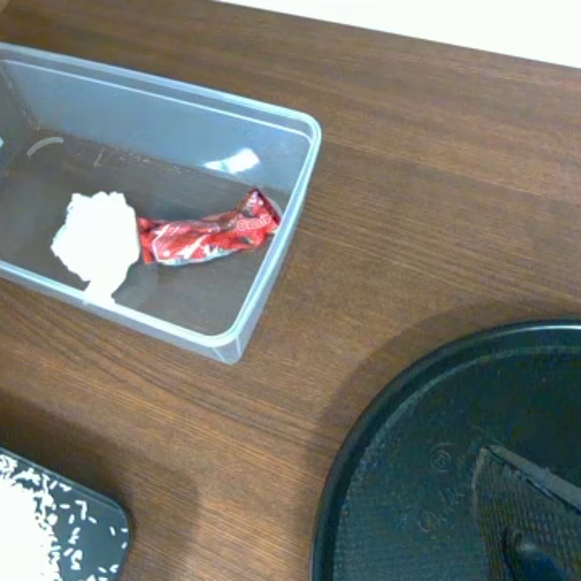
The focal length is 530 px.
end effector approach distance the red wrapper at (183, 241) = 337 mm
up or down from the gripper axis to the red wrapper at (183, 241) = Down
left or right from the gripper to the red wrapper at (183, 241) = Left
